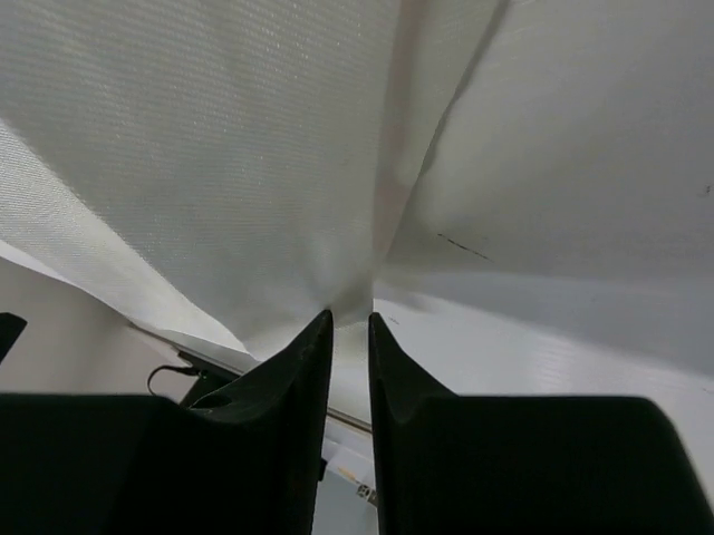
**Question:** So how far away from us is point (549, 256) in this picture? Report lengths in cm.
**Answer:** 10.8

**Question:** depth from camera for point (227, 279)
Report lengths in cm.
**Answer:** 14.0

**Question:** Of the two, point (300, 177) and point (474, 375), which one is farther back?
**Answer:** point (474, 375)

